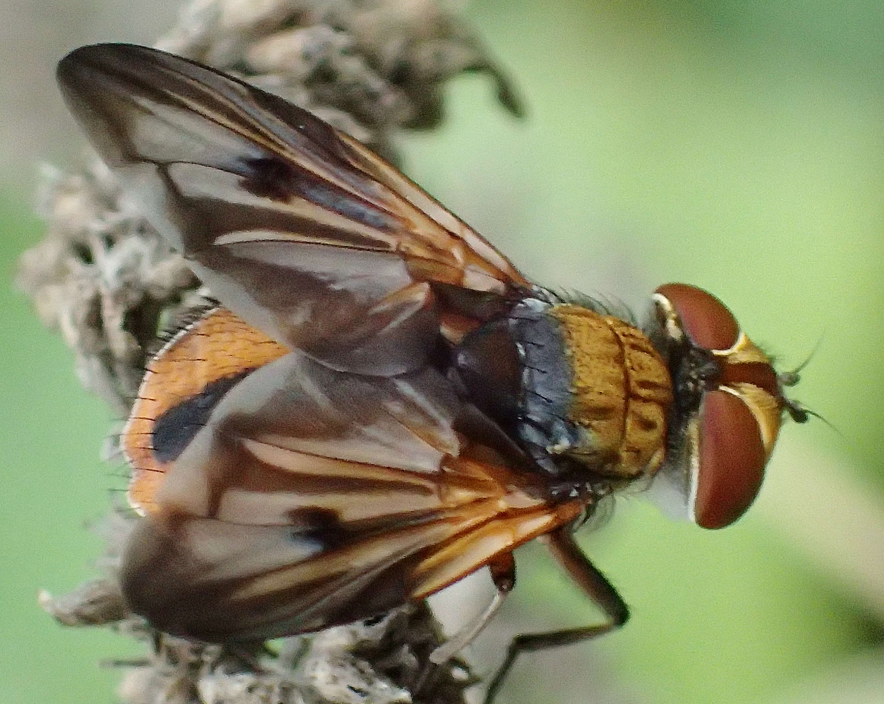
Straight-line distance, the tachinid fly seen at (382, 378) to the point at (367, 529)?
approx. 0.1 inches

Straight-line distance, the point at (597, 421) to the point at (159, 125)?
approx. 0.3 inches

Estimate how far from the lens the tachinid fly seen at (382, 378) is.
approx. 0.8 inches

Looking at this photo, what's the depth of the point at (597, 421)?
approx. 0.9 inches

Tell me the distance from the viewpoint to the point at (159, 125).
approx. 0.8 inches

